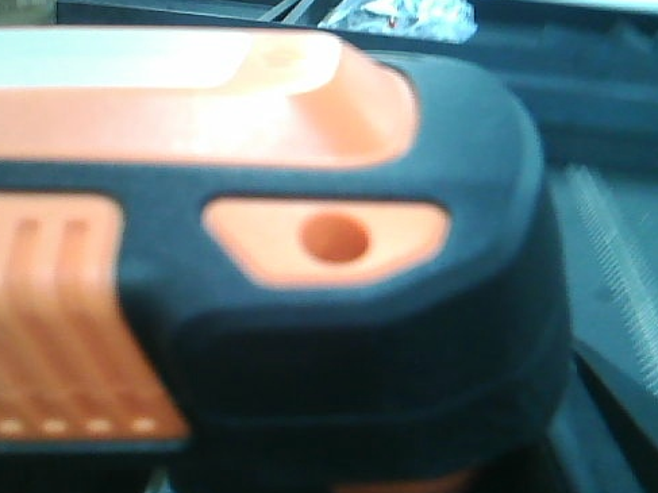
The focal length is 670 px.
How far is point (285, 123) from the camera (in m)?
0.071
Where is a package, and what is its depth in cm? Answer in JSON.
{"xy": [389, 6], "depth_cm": 139.9}
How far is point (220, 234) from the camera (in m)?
0.061
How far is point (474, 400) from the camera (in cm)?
6.4
